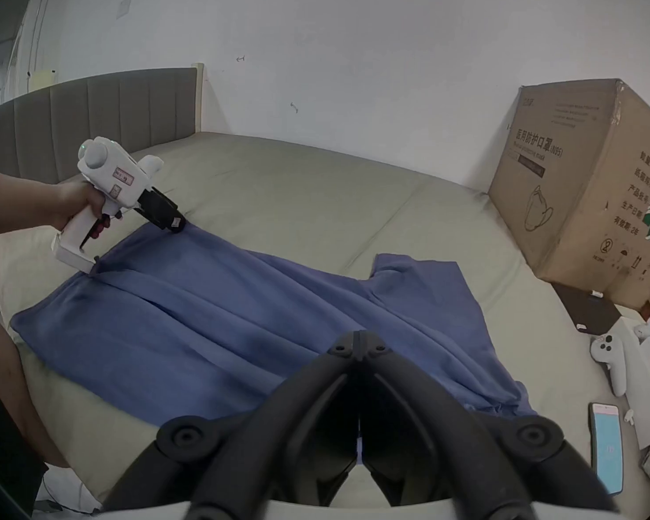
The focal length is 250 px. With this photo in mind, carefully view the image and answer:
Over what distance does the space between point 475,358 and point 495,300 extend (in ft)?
0.576

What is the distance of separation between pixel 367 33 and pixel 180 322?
3.663ft

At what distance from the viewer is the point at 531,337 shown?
0.304 meters

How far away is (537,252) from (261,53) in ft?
4.393

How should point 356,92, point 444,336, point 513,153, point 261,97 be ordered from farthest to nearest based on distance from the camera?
point 261,97 > point 356,92 > point 513,153 > point 444,336

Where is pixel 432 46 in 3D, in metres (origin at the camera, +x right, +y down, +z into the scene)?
(0.391, -0.821, 0.658)

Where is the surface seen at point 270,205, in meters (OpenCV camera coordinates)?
(-0.124, -0.120, 0.548)

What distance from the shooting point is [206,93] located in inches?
42.18

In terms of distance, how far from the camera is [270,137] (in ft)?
3.649

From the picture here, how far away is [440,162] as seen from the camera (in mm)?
916

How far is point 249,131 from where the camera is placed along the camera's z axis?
3.690 feet

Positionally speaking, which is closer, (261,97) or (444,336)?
(444,336)

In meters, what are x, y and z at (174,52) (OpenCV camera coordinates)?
(-0.959, -1.170, 0.968)

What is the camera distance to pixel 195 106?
1.066m

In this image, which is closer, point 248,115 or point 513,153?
point 513,153

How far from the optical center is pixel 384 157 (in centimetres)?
98.9

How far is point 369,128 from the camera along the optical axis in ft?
3.093

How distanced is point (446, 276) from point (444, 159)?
0.733m

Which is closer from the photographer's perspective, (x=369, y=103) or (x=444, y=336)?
(x=444, y=336)

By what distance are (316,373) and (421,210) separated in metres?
0.636

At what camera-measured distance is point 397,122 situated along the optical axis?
2.916 ft

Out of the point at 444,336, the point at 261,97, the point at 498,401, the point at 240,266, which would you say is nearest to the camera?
the point at 498,401

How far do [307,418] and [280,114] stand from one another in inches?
48.22
